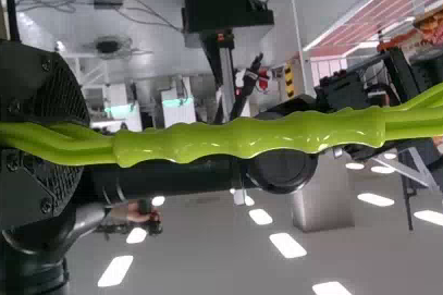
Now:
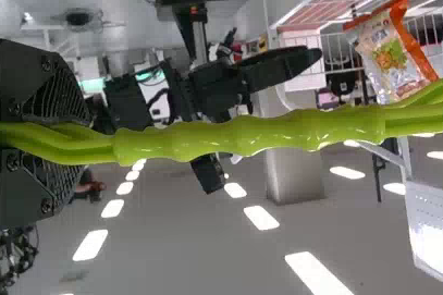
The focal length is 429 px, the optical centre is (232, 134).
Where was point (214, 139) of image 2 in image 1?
moved
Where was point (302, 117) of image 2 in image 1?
moved
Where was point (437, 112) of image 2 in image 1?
moved
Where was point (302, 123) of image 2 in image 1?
moved
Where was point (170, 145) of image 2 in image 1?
moved
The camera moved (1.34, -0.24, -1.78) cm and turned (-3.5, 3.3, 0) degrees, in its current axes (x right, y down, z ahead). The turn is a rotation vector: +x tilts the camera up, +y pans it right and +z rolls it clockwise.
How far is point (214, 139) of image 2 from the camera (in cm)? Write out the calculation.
In image 1: it moved, so can't triangulate
Estimated depth ≈ 13.9 cm
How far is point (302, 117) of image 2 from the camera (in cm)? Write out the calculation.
In image 1: it moved, so can't triangulate
Estimated depth ≈ 13.8 cm
